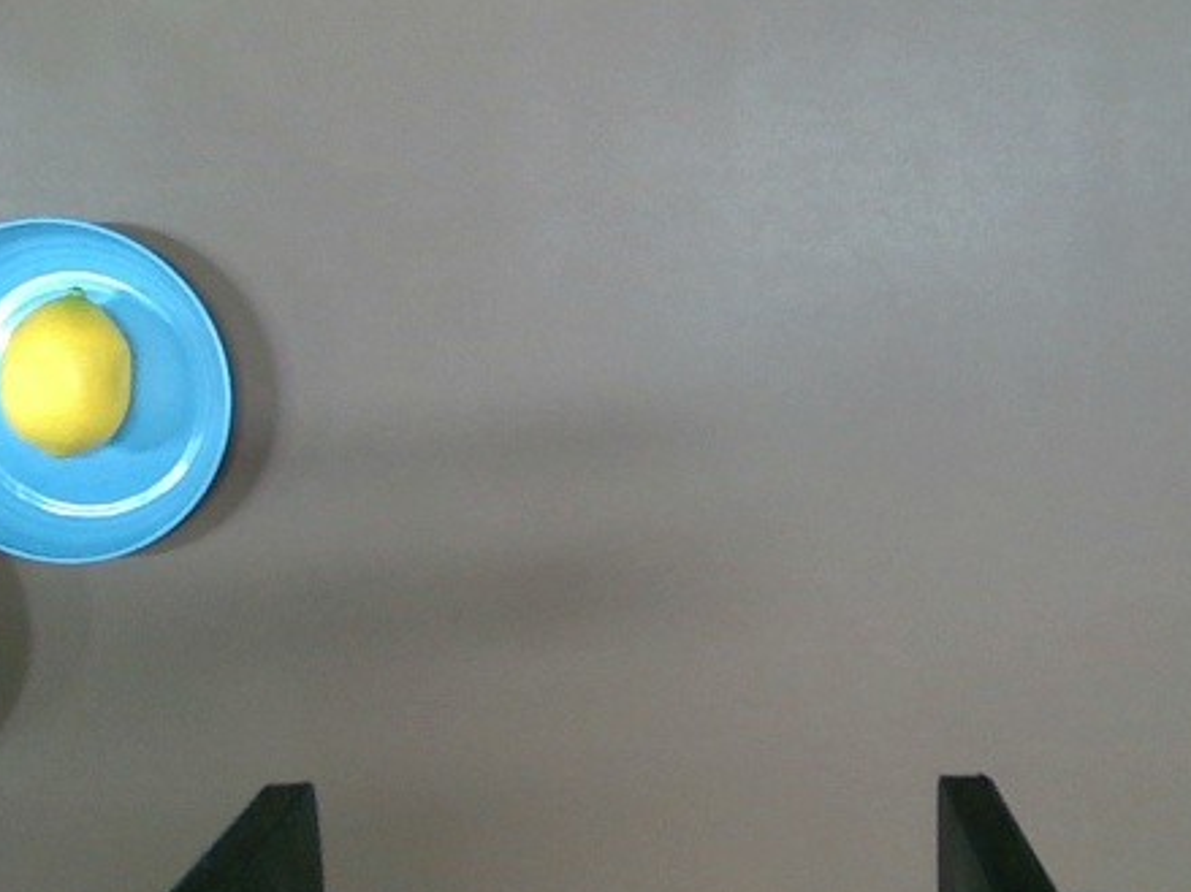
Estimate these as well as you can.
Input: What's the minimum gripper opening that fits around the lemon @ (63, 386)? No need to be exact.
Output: In reality, the lemon @ (63, 386) is 0.08 m wide.
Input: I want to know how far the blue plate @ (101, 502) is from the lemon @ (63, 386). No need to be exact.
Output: The distance from the blue plate @ (101, 502) to the lemon @ (63, 386) is 0.09 m.
